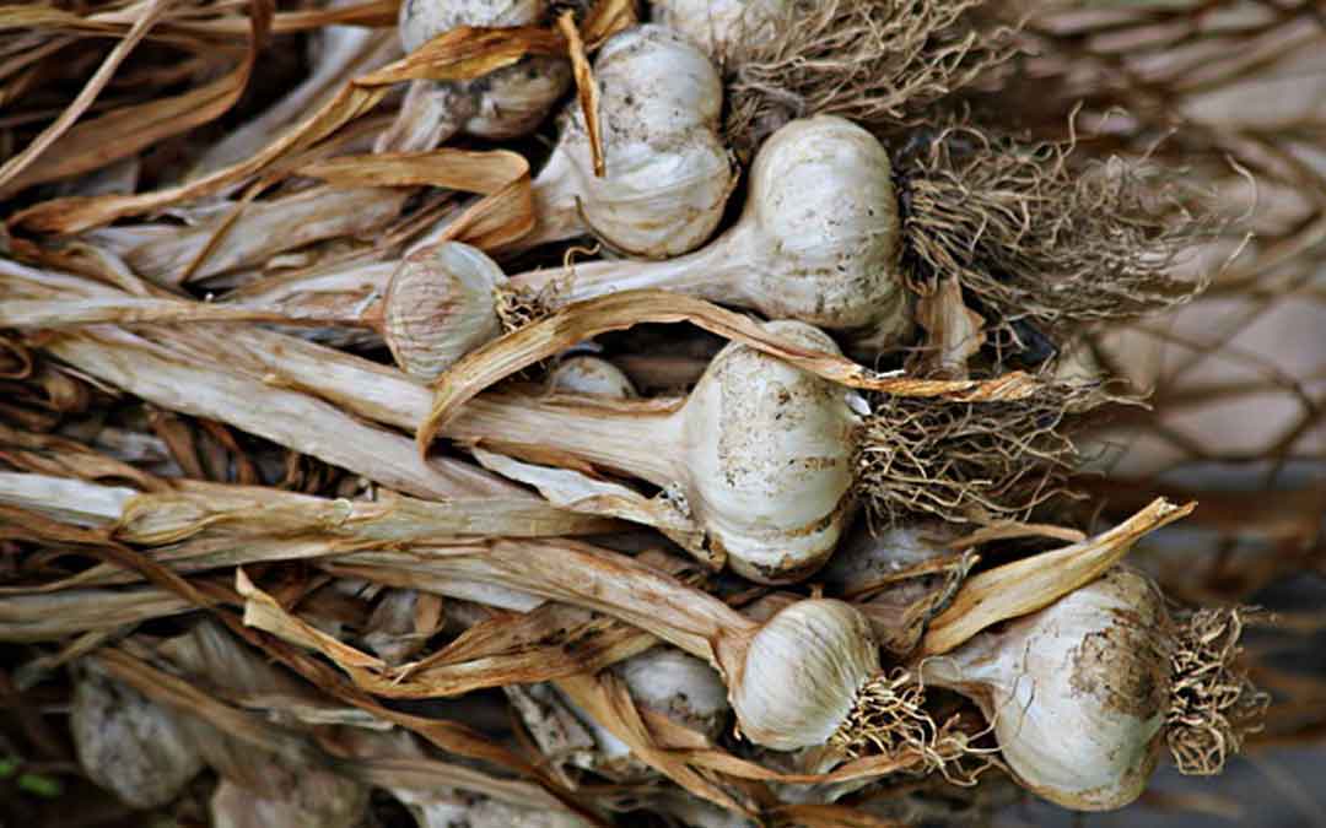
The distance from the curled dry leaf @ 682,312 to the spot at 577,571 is 2 inches.
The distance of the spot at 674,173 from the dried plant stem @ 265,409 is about 4 inches.
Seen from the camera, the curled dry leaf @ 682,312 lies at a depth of 16 inches.
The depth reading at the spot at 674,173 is 16 inches.
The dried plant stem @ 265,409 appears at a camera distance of 16 inches.
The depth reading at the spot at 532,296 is 16 inches.
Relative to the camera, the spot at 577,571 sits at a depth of 16 inches.
